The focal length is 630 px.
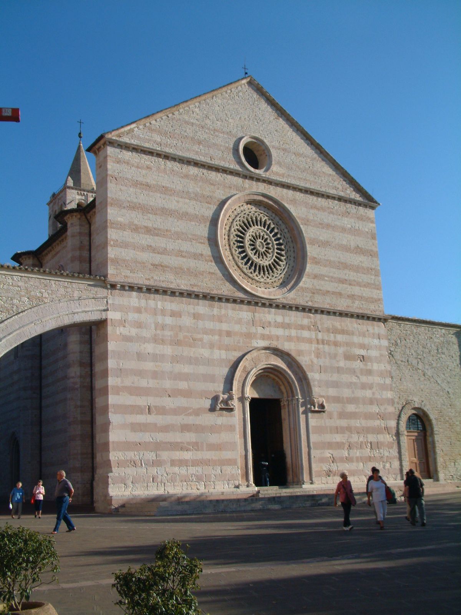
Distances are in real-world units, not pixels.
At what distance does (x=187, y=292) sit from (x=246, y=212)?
4.57m

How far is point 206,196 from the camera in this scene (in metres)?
22.3

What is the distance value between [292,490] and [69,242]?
11439 mm

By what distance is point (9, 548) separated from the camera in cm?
599

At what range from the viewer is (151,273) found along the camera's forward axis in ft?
66.2

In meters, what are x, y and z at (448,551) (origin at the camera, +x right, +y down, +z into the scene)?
(3.62, 4.06, 10.50)

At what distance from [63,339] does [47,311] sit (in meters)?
5.17

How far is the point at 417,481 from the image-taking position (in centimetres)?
1431

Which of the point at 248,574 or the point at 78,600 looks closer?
the point at 78,600

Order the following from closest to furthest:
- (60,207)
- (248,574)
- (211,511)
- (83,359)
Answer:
(248,574) → (211,511) → (83,359) → (60,207)

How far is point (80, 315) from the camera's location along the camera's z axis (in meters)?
18.5

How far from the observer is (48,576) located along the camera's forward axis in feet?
28.8

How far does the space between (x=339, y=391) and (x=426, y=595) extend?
53.8 ft

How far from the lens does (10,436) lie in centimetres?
2562

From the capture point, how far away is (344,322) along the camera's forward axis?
2473 cm

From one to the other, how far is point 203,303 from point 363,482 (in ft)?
29.7

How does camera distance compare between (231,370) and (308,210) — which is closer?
(231,370)

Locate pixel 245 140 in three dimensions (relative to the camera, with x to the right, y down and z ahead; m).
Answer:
(0.58, -6.35, 24.08)

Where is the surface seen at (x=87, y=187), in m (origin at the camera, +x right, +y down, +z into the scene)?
(-7.66, -6.39, 33.75)

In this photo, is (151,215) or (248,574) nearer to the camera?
(248,574)

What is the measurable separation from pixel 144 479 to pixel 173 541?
13500 millimetres

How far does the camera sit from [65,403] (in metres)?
22.3

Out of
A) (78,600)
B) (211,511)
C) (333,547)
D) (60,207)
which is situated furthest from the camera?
(60,207)
